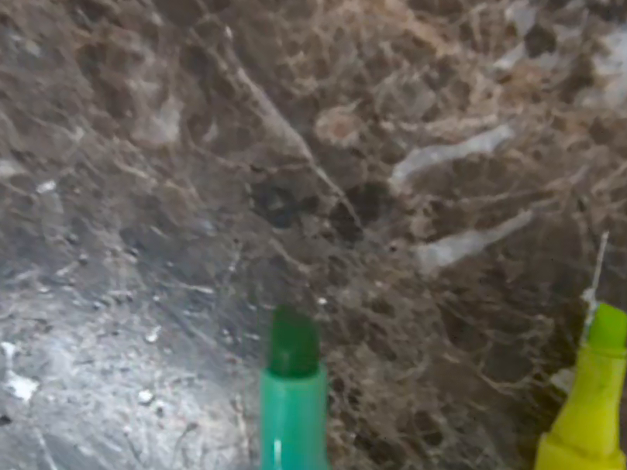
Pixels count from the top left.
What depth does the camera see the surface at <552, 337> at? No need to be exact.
It's about 11 cm away.
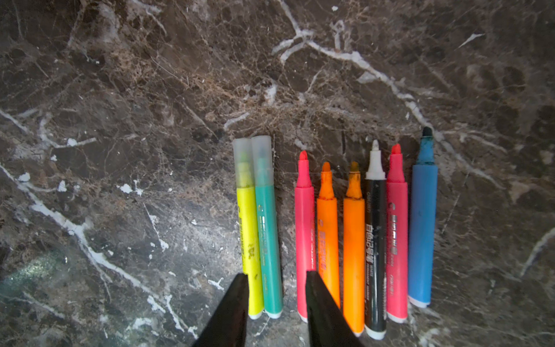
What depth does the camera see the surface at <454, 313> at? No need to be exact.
It's about 15 cm away.
